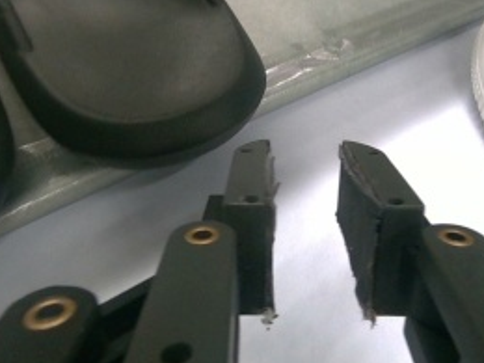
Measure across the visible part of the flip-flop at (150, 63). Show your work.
True span ~ 9.3 cm
Edges: (4, 63), (261, 63)
Span in pixels = 261 - 4 = 257 px
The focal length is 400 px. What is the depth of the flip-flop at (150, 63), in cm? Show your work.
Depth = focal length * true span / span in pixels = 400 * 9.3 / 257 = 14.5 cm
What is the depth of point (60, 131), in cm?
12.9
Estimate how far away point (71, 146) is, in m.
0.128
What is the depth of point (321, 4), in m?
0.235
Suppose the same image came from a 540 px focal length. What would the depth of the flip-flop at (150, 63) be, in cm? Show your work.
Depth = focal length * true span / span in pixels = 540 * 9.3 / 257 = 19.5 cm
